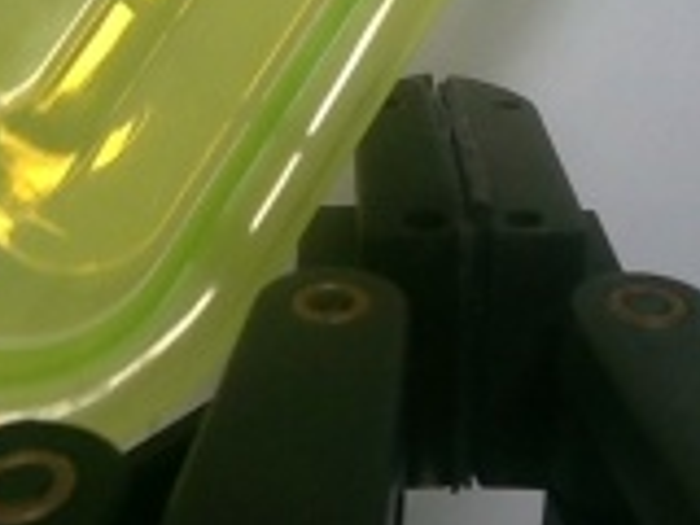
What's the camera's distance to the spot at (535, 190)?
Maybe 8.7 centimetres.
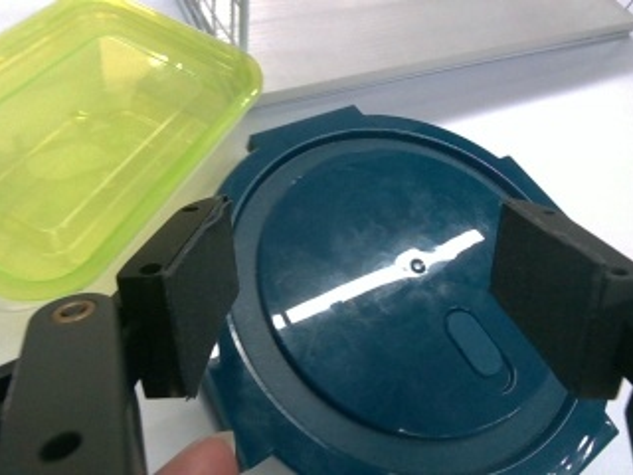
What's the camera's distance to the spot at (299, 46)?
Maybe 28.5 centimetres.
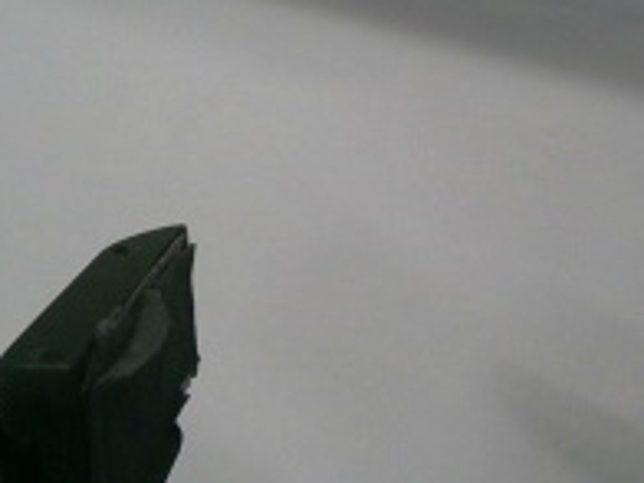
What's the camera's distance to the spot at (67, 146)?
Maybe 23.9 centimetres.
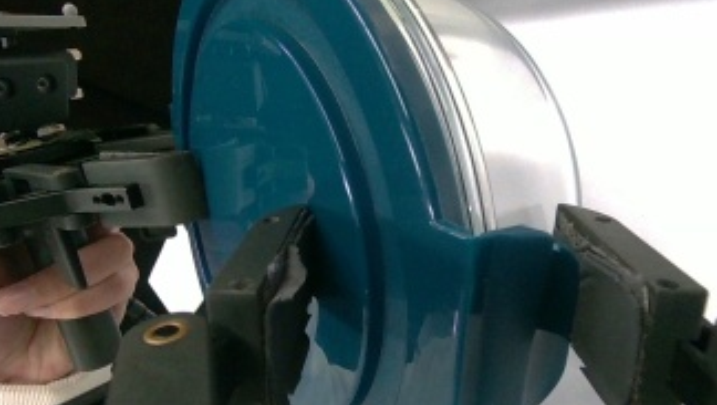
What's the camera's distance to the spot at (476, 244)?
Maybe 6.7 centimetres.
